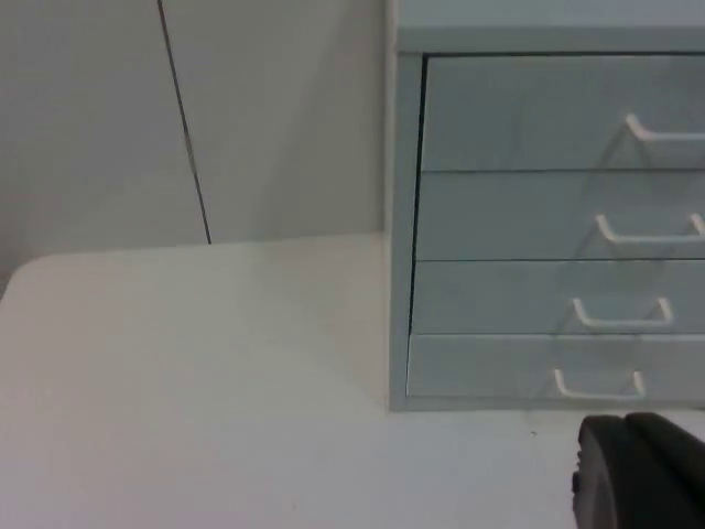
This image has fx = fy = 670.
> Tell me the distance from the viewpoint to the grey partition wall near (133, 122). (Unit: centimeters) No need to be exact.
67 cm
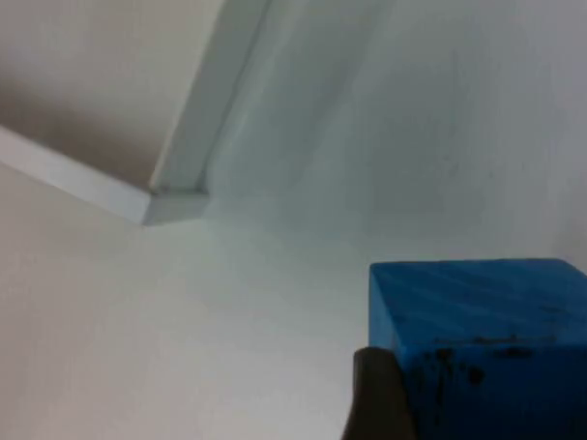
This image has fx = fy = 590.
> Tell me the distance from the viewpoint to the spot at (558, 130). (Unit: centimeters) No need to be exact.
26 cm
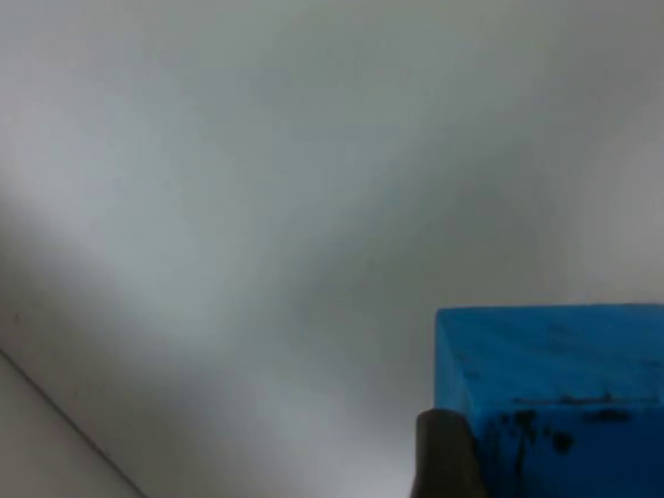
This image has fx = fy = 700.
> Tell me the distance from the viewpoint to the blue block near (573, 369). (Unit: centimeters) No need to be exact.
12 cm
